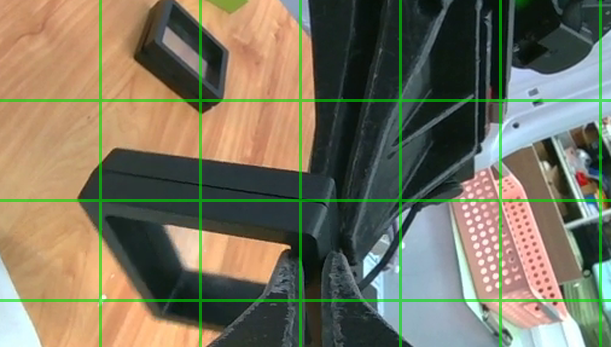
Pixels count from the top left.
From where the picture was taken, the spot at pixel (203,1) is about 501 mm away.
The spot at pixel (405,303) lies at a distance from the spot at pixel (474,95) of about 430 mm.
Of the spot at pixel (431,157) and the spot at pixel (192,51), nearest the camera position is the spot at pixel (431,157).
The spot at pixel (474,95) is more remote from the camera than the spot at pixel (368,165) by 31 mm.
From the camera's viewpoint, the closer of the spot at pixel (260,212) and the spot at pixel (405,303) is the spot at pixel (260,212).
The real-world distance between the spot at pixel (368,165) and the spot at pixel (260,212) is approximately 41 mm.
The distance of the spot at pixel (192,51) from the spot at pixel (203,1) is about 97 mm.
